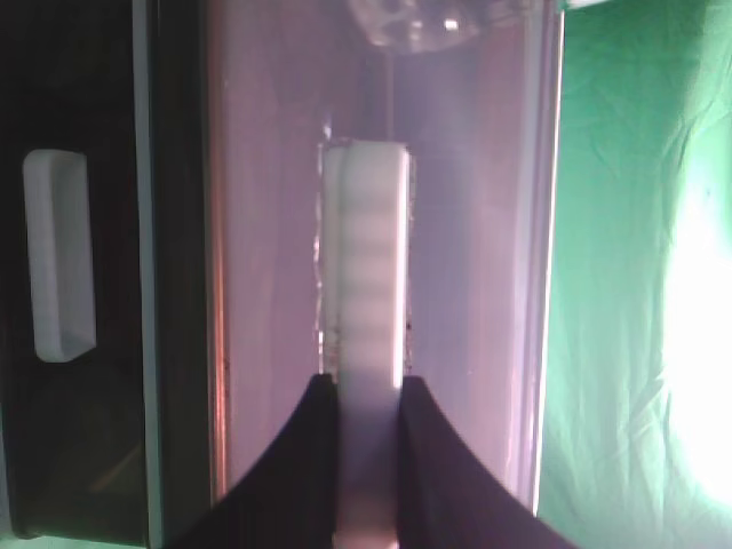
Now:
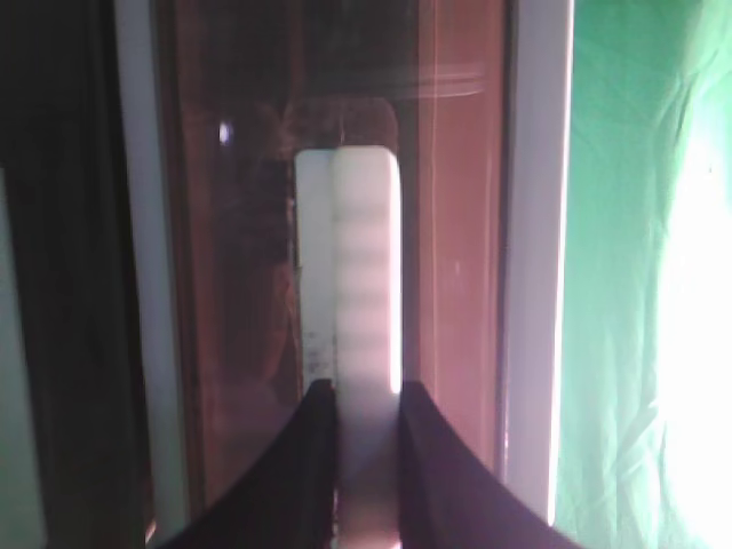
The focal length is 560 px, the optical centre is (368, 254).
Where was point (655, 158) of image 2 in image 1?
[662, 182]
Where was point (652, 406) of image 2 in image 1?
[659, 379]
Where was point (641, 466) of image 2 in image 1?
[649, 428]
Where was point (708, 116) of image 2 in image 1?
[706, 150]
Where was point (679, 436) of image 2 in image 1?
[682, 406]
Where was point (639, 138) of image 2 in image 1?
[649, 166]
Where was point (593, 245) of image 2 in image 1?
[611, 248]
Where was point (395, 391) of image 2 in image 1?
moved
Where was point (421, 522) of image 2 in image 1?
on the gripper
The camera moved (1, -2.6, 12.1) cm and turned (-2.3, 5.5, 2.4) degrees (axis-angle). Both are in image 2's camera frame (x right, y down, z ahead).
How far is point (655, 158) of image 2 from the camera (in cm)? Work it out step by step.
In image 1: (662, 182)
Lens distortion: small
Without the rotation = (662, 182) rotated by (2.3, -5.5, -2.4) degrees = (595, 152)
Shift in x = 595 − 655 = -60 px
Pixels from centre = 595 − 368 = 227 px
Depth = (focal length × move right − pixels from centre × move ahead) ÷ shift = (560 × 1 − 227 × 12.1) ÷ (-60) = (560 − 2746.7) ÷ (-60) = -2186.7 ÷ (-60) = 36.4 cm
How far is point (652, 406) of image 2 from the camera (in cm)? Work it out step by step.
In image 1: (659, 379)
Lens distortion: small
Without the rotation = (659, 379) rotated by (2.3, -5.5, -2.4) degrees = (596, 340)
Shift in y = 340 − 406 = -66 px
Pixels from centre = 340 − 254 = 86 px
Depth = (focal length × move down − pixels from centre × move ahead) ÷ shift = (560 × (-2.6) − 86 × 12.1) ÷ (-66) = (-1456 − 1040.6) ÷ (-66) = -2496.6 ÷ (-66) = 37.8 cm
